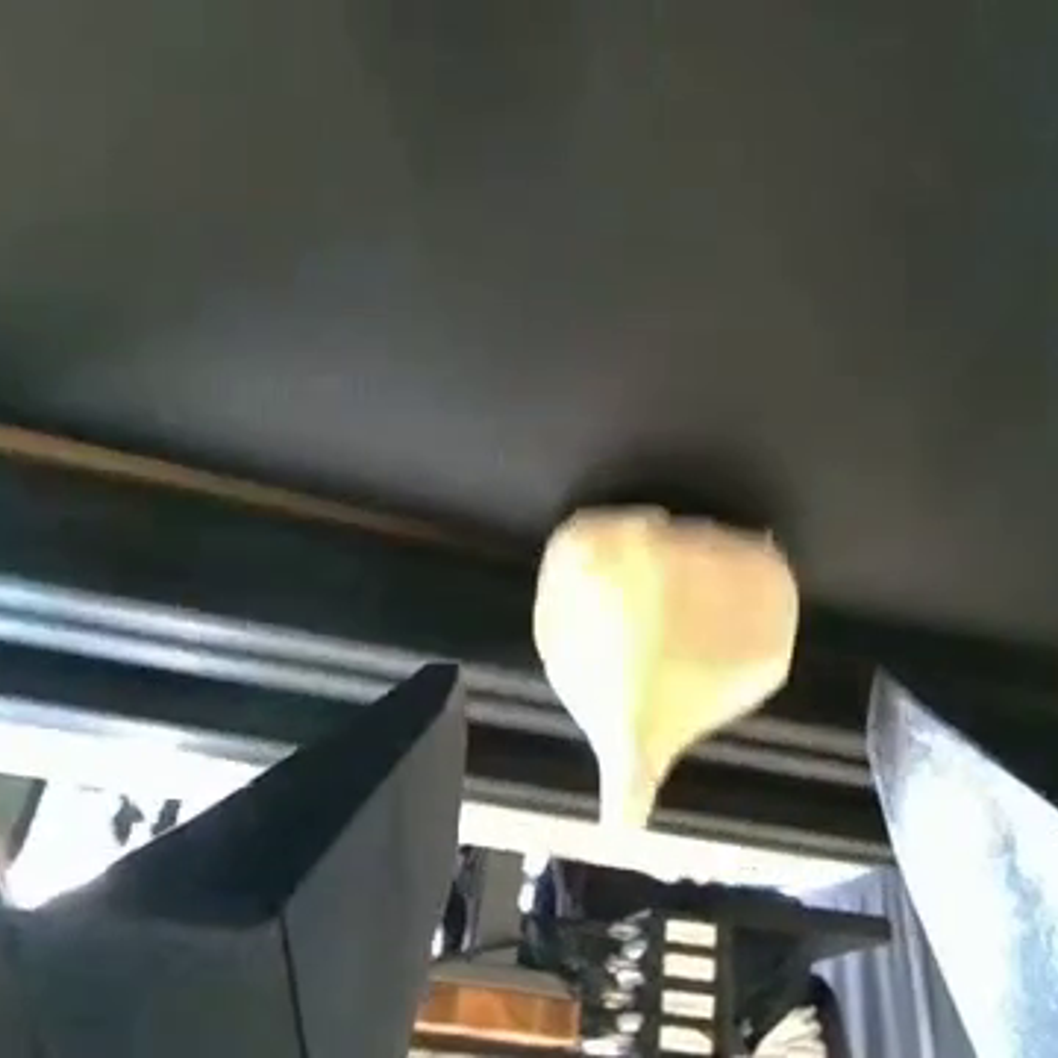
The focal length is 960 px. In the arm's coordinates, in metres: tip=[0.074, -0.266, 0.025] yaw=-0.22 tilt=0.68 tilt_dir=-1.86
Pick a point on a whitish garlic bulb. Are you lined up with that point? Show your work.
Whitish garlic bulb: pixel (659, 627)
Spot straight below the gripper: (673, 661)
Gap right in the picture ≈ -0.001 m
Gap up in the picture ≈ 0.002 m
Picture right, in the arm's axes = (cos(yaw), sin(yaw)) = (cos(-0.22), sin(-0.22)) = (0.976, -0.218)
Picture up, in the arm's axes = (-sin(yaw), cos(yaw)) = (0.218, 0.976)
Move = gap right * picture right + gap up * picture up = -0.001 * (0.976, -0.218) + 0.002 * (0.218, 0.976) = (-0.001, 0.002) m
Target = tip + move = (0.074, -0.266) + (-0.001, 0.002) = (0.073, -0.264) m
Distance to move = sqrt((-0.001)^2 + 0.002^2) = 0.002 m
Lined up (within 0.02 m)? 0.002 < 0.02, so yes
